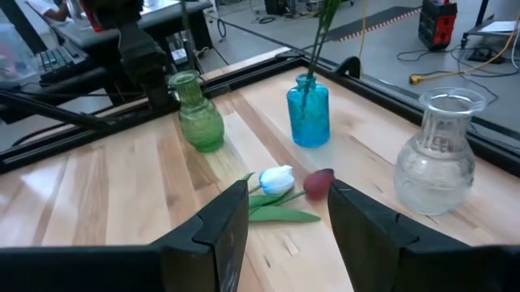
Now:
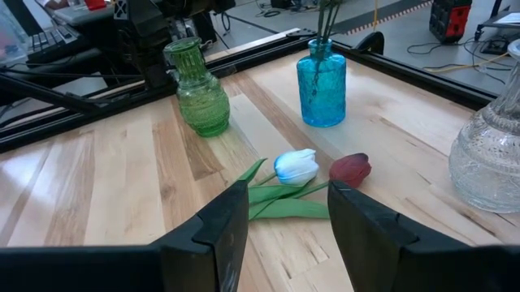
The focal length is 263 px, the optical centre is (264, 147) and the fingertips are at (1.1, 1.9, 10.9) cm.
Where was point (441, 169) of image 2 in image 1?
[391, 180]
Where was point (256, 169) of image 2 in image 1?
[246, 180]
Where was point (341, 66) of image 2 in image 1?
[325, 96]
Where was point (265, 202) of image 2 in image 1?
[251, 209]
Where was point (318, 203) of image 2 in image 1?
[294, 209]
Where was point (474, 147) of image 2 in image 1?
[407, 167]
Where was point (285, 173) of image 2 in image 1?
[268, 185]
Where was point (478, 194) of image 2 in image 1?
[413, 201]
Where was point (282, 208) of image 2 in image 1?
[265, 213]
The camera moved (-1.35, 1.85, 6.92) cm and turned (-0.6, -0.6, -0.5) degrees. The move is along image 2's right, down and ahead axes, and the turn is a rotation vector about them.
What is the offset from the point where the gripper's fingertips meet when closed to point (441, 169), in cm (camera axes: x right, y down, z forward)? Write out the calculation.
In image 1: (391, 180)
Lens distortion: small
Corrected for the turn = (391, 180) rotated by (0.6, 0.6, 0.5) degrees = (394, 178)
Disparity in x = 394 − 441 = -47 px
Pixels from centre = 394 − 264 = 130 px
Depth = (focal length × move right − pixels from centre × move ahead) ÷ disparity = (263 × (-1.35) − 130 × 6.92) ÷ (-47) = (-355.05 − 899.6) ÷ (-47) = -1254.65 ÷ (-47) = 26.7 cm
Right of the camera ≈ 18.2 cm
Down from the camera ≈ 2.2 cm
Offset = (right, down, depth) − fingertips = (18.2, 2.2, 26.7) − (1.1, 1.9, 10.9) = (17.1, 0.3, 15.8) cm
Between the fingers? no
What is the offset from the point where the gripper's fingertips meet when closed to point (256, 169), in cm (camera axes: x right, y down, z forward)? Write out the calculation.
In image 1: (246, 180)
Lens distortion: small
Corrected for the turn = (246, 180) rotated by (0.6, 0.6, 0.5) degrees = (249, 177)
Disparity in y = 177 − 169 = 8 px, too small to triangulate
Estimated depth ≈ 29.7 cm
Right of the camera = (x − centre x) × depth ÷ focal length = (256 − 264) × 29.7 ÷ 263 = -0.9 cm
Down from the camera = (y − centre y) × depth ÷ focal length = (169 − 147) × 29.7 ÷ 263 = 2.5 cm
Offset = (right, down, depth) − fingertips = (-0.9, 2.5, 29.7) − (1.1, 1.9, 10.9) = (-2.0, 0.6, 18.8) cm
Between the fingers? no
